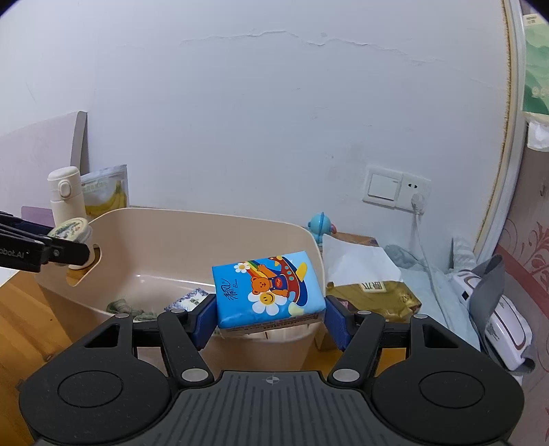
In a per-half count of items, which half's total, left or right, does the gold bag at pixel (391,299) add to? Right
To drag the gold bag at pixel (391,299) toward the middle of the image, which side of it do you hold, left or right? Left
